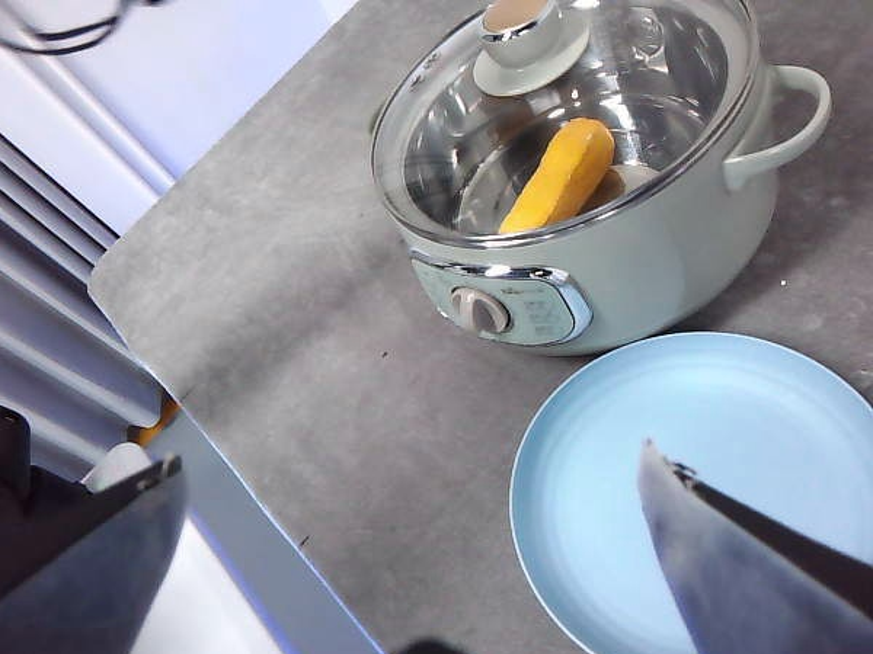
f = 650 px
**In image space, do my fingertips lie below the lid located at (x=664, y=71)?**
Yep.

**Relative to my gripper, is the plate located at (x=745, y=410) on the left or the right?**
Going by the photo, right.

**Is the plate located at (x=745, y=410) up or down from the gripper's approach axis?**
Go down.

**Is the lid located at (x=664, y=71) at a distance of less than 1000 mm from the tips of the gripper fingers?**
Yep

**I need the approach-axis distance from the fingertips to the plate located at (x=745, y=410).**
I'd say 229 mm.

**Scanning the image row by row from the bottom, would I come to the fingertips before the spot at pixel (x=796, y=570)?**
Nope.

